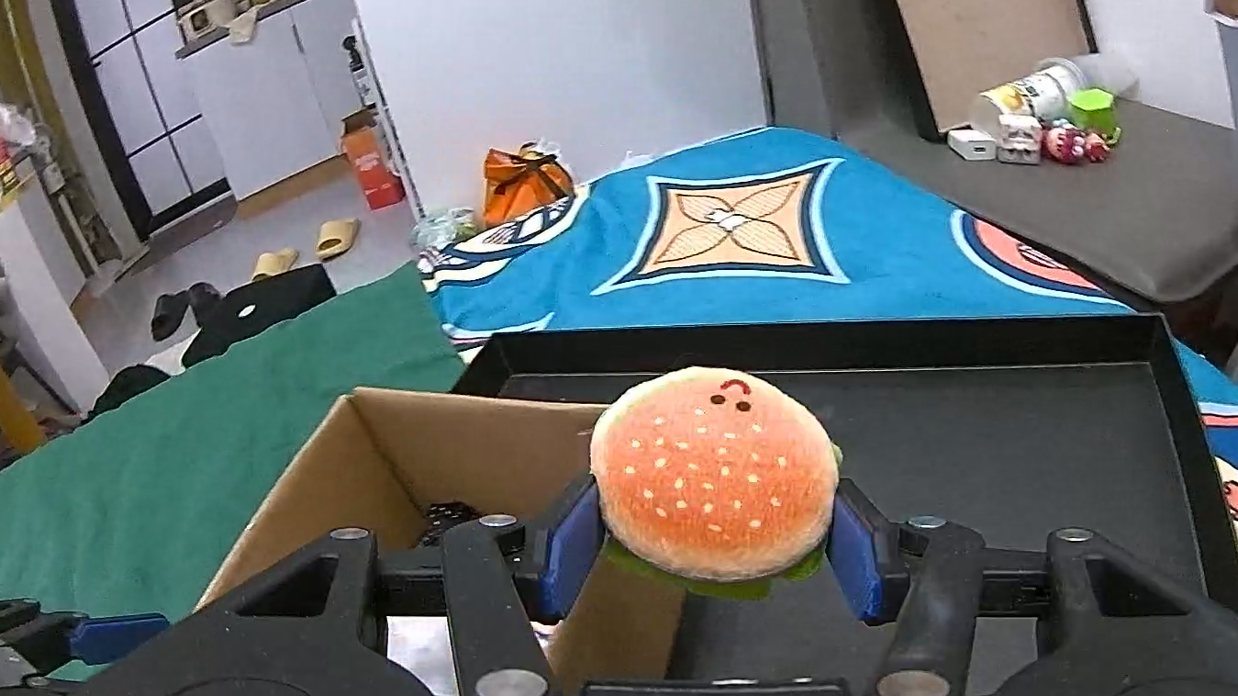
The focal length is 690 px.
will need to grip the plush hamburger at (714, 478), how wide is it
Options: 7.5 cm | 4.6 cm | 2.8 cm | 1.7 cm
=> 4.6 cm
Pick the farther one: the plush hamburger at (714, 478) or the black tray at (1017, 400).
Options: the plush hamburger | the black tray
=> the black tray
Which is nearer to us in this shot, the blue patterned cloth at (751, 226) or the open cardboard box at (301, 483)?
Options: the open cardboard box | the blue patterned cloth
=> the open cardboard box
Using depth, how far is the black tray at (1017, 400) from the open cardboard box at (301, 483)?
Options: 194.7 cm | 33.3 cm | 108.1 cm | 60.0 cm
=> 33.3 cm
